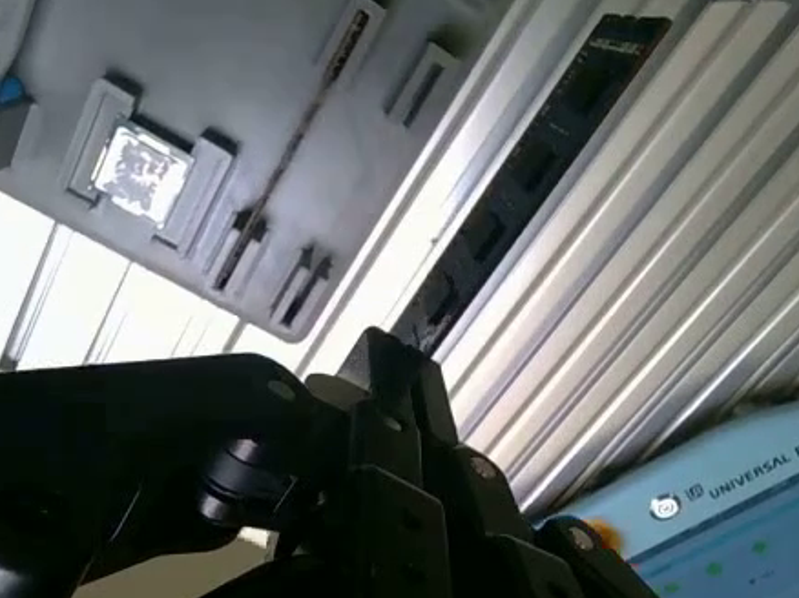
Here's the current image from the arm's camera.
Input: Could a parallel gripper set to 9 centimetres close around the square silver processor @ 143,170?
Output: yep
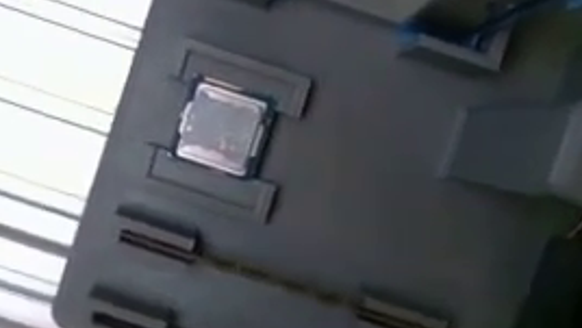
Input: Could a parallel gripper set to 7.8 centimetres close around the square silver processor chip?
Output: yep
